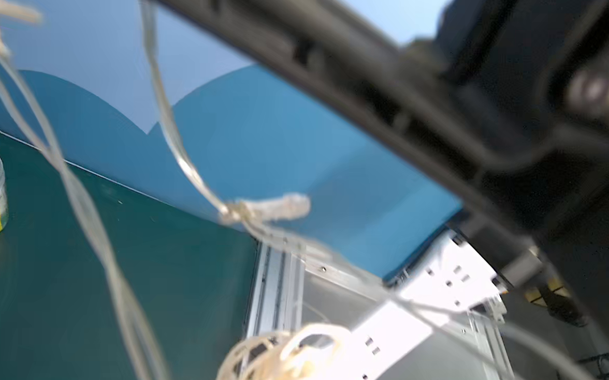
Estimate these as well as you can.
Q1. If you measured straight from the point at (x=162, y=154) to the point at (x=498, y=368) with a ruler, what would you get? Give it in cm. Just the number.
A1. 76.9

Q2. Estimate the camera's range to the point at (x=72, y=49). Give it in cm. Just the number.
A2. 45.2

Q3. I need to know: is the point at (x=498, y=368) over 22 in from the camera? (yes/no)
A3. yes

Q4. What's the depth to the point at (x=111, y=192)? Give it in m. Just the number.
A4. 0.522

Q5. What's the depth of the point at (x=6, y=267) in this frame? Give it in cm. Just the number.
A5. 37.3

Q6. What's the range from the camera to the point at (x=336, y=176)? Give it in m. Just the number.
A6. 0.607

